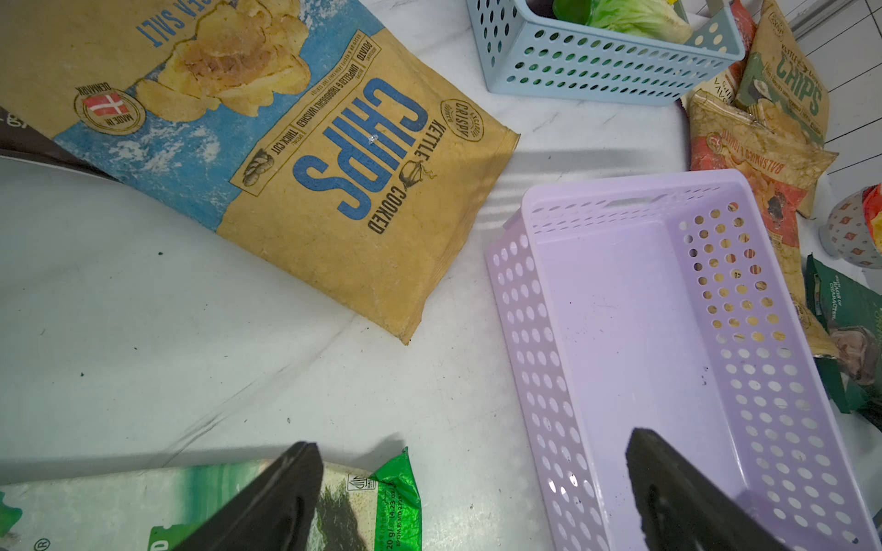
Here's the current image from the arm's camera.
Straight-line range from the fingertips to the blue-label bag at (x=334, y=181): 182 mm.
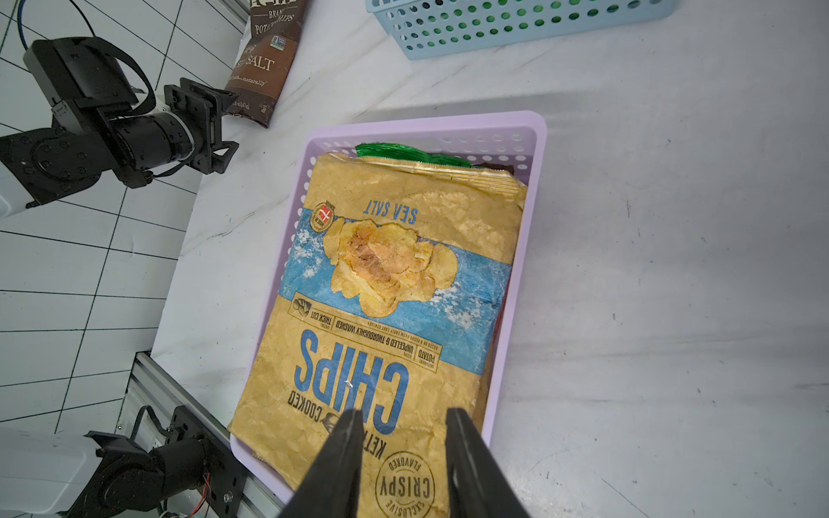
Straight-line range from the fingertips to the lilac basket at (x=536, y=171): 184 mm.
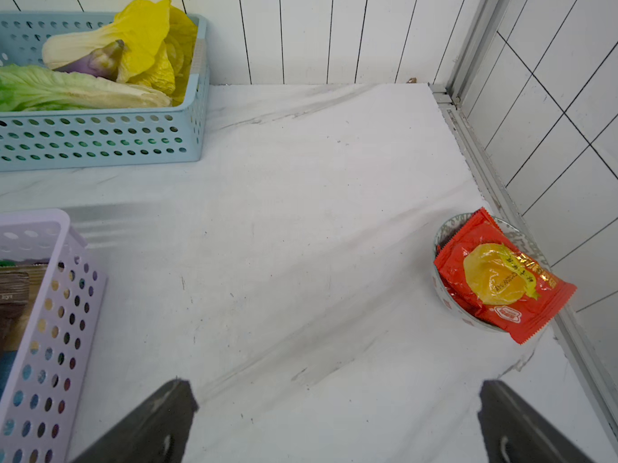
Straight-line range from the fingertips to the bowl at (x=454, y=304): 207 mm.
